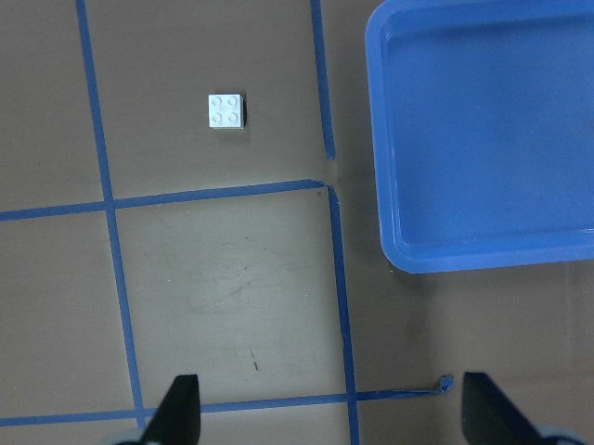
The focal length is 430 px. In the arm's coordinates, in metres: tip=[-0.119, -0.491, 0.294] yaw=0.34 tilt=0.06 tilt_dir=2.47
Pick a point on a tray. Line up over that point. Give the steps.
Tray: pixel (481, 85)
Where the gripper would land: (321, 258)
Error right in the image: about 0.164 m
Error up in the image: about 0.174 m
Image right, in the arm's axes = (cos(yaw), sin(yaw)) = (cos(0.34), sin(0.34)) = (0.943, 0.333)
Image up, in the arm's axes = (-sin(yaw), cos(yaw)) = (-0.333, 0.943)
Move = error right * image right + error up * image up = 0.164 * (0.943, 0.333) + 0.174 * (-0.333, 0.943) = (0.097, 0.219) m
Target = tip + move = (-0.119, -0.491) + (0.097, 0.219) = (-0.022, -0.272) m
Distance to move = sqrt(0.097^2 + 0.219^2) = 0.240 m
Lined up before the move (within 0.02 m)? 0.240 >= 0.02, so no
